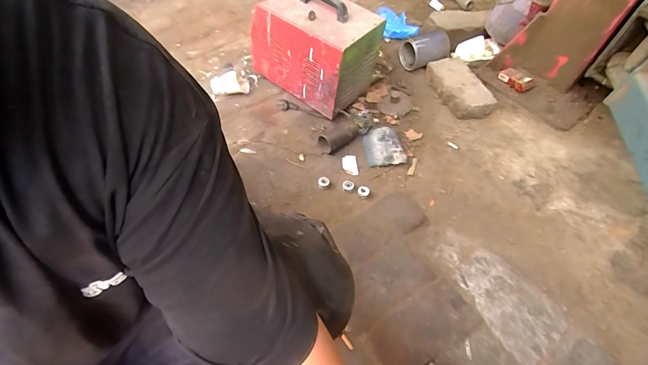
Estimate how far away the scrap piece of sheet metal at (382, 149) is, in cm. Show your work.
Edge pixels: (364, 151), (405, 151)
True span ≈ 12.1 cm
Apparent span = 405 - 364 = 41 px
Focal length ≈ 320 px
Depth = focal length * true span / apparent span = 320 * 12.1 / 41 = 94.4 cm
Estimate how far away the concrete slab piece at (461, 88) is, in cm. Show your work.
Edge pixels: (435, 61), (485, 117)
True span ≈ 24.3 cm
Apparent span = sqrt((485 - 435)^2 + (117 - 61)^2) = 75 px
Depth = focal length * true span / apparent span = 320 * 24.3 / 75 = 103.7 cm
